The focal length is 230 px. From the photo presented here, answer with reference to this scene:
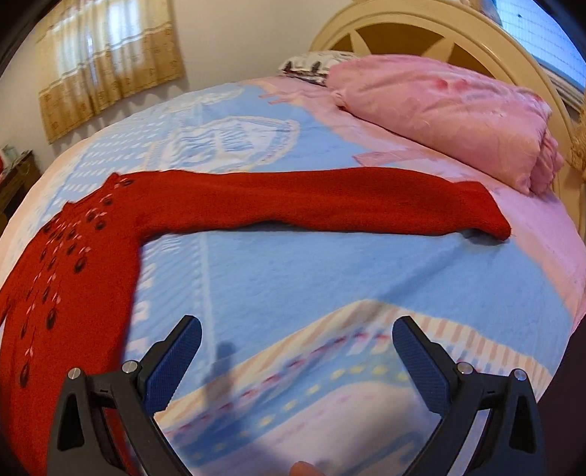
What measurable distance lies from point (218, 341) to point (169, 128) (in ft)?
2.08

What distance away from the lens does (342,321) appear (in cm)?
11.3

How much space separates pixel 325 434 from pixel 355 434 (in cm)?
1.4

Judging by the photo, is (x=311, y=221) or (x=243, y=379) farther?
(x=311, y=221)

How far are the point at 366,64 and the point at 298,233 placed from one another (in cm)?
52.4

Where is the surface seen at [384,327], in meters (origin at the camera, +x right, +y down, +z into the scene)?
(0.050, 0.048, 0.112)

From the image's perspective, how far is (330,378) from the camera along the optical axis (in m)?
0.10

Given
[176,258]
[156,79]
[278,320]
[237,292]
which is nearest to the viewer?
[278,320]

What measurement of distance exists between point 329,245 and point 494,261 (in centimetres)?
13.6

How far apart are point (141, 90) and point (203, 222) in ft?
7.10

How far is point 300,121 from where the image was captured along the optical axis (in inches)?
18.33

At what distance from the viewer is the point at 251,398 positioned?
0.09 meters

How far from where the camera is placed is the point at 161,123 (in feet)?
1.96

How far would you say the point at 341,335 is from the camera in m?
0.11

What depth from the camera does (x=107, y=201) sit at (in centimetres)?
29.9

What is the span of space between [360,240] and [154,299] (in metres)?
0.17

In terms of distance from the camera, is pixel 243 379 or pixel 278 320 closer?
pixel 243 379

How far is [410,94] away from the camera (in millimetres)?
349

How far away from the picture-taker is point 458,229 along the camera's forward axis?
0.15 meters

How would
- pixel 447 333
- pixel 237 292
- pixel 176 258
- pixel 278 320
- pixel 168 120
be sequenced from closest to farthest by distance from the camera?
pixel 447 333 → pixel 278 320 → pixel 237 292 → pixel 176 258 → pixel 168 120

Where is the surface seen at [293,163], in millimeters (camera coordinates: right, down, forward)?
(0, -106, 319)

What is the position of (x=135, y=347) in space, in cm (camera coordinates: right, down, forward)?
(-11.2, 7.5, 12.1)

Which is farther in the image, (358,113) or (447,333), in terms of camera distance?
(358,113)
